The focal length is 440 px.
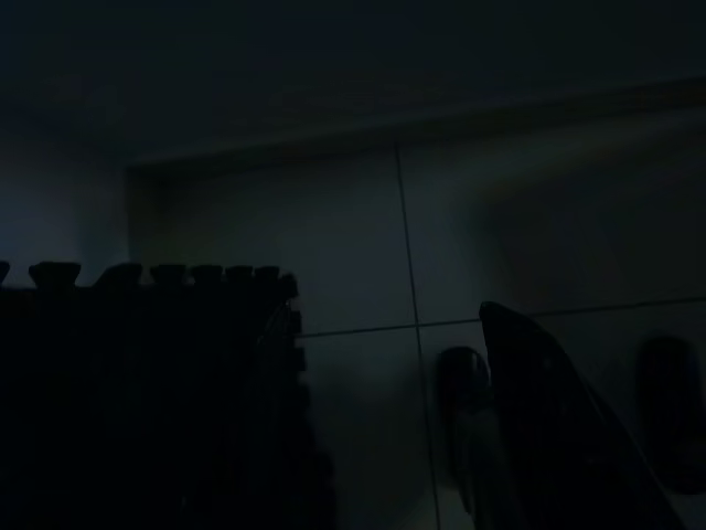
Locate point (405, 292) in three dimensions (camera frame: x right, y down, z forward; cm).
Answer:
(7.8, 4.0, 66.6)

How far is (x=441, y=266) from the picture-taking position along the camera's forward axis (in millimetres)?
661

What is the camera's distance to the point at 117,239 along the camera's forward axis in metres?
0.652

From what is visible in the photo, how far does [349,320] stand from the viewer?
0.676 m

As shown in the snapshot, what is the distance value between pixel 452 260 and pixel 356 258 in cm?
14.5

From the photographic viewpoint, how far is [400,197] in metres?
0.676

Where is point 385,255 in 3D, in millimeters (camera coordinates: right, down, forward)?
(48, -15, 674)

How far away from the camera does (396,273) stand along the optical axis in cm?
67.0

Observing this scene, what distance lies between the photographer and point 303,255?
69.6 cm

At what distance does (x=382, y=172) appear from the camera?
2.239 ft

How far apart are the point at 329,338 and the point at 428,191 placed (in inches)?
10.67

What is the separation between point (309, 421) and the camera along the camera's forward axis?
680mm

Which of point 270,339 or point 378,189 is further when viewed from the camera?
point 378,189

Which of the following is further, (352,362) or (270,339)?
(352,362)

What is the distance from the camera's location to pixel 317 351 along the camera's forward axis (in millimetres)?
682

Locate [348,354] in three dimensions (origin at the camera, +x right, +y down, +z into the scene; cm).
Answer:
(-0.9, 13.7, 67.6)

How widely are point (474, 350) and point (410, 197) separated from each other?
0.816 feet

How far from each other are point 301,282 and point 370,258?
11.4cm

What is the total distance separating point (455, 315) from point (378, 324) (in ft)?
0.375

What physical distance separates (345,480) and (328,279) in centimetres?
30.7
